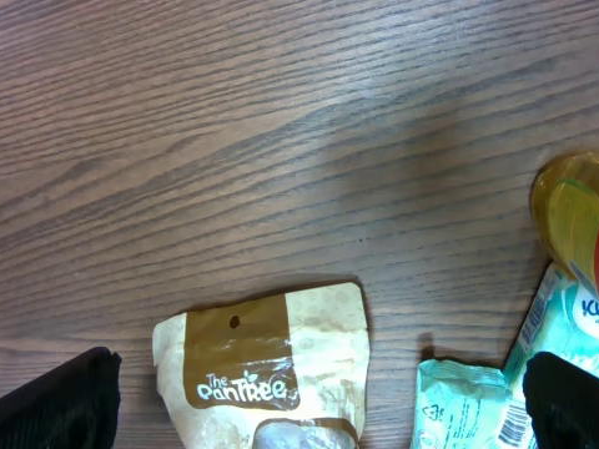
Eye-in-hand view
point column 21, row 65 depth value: 25.3 centimeters
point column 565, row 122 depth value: 18.3 centimeters
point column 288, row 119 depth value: 21.9 centimeters
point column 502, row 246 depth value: 20.9 centimeters
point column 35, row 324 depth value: 32.2 centimeters
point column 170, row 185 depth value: 25.2 centimeters
